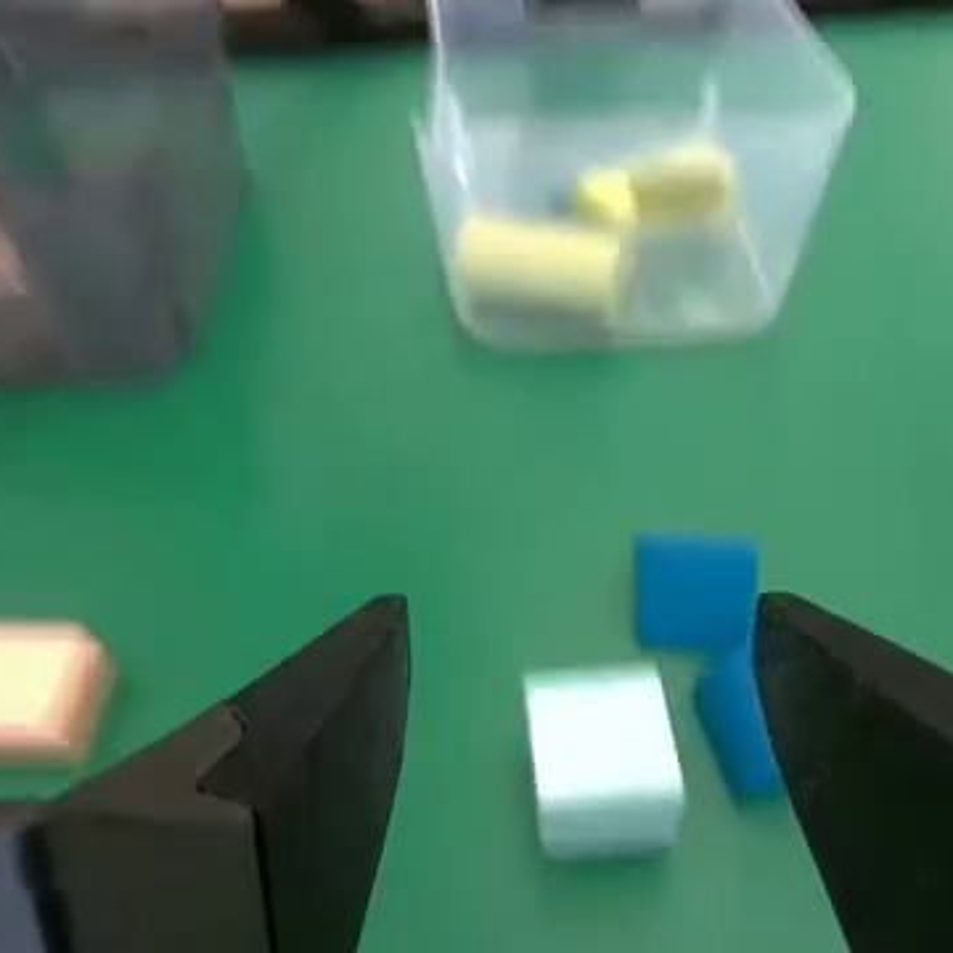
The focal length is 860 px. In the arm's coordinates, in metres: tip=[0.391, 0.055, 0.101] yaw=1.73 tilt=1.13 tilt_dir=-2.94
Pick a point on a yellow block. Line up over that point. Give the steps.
Yellow block: at (530, 263)
Going straight down, the gripper lands at: (593, 909)
Error right in the image ≈ -0.005 m
Error up in the image ≈ 0.197 m
Image right, in the arm's axes = (cos(yaw), sin(yaw)) = (cos(1.73), sin(1.73)) = (-0.159, 0.987)
Image up, in the arm's axes = (-sin(yaw), cos(yaw)) = (-0.987, -0.159)
Move = error right × image right + error up × image up = -0.005 × (-0.159, 0.987) + 0.197 × (-0.987, -0.159) = (-0.194, -0.036) m
Target = tip + move = (0.391, 0.055) + (-0.194, -0.036) = (0.197, 0.019) m
Distance to move = √((-0.194)² + (-0.036)²) = 0.197 m
Lined up before moving (within 0.02 m)? 0.197 ≥ 0.02, so no
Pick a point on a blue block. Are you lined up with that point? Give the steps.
Blue block: at (694, 570)
Going straight down, the gripper lands at: (593, 909)
Error right in the image ≈ 0.034 m
Error up in the image ≈ 0.077 m
Image right, in the arm's axes = (cos(yaw), sin(yaw)) = (cos(1.73), sin(1.73)) = (-0.159, 0.987)
Image up, in the arm's axes = (-sin(yaw), cos(yaw)) = (-0.987, -0.159)
Move = error right × image right + error up × image up = 0.034 × (-0.159, 0.987) + 0.077 × (-0.987, -0.159) = (-0.081, 0.021) m
Target = tip + move = (0.391, 0.055) + (-0.081, 0.021) = (0.310, 0.076) m
Distance to move = √((-0.081)² + 0.021²) = 0.084 m
Lined up (within 0.02 m)? 0.084 ≥ 0.02, so no
